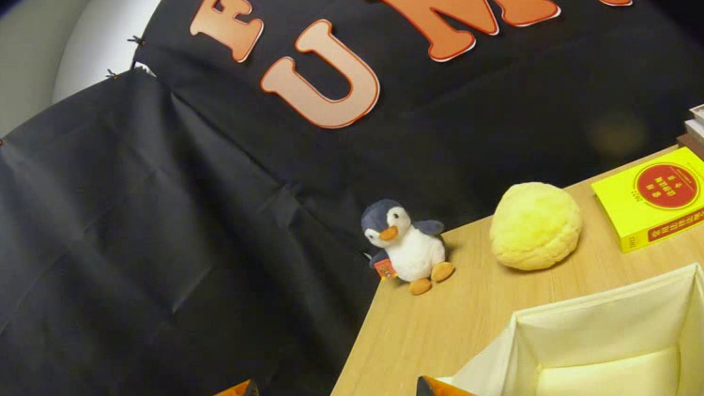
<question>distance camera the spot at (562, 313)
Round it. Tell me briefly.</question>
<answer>Looks like 8 inches.</answer>
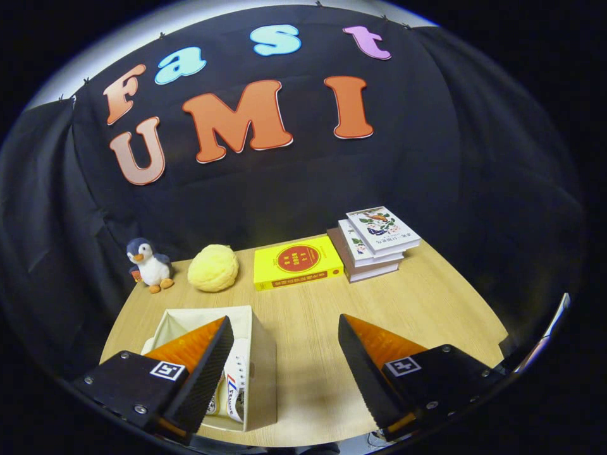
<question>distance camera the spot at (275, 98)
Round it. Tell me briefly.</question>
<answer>Looks like 23 inches.</answer>
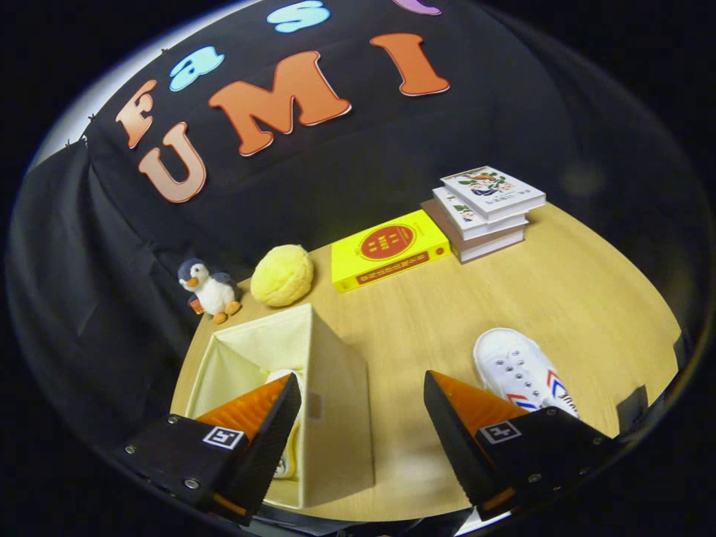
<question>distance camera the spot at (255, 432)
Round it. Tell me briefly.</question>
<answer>Looks like 3 inches.</answer>
